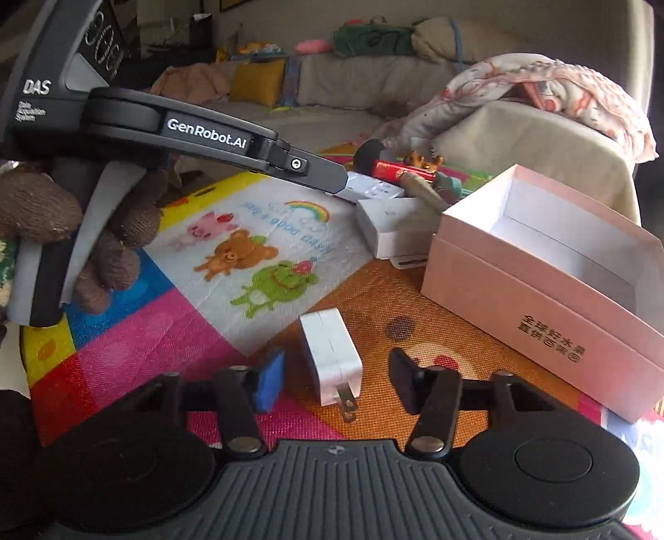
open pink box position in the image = (x=535, y=308)
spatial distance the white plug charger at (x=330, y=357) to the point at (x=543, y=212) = 293 mm
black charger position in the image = black charger not found
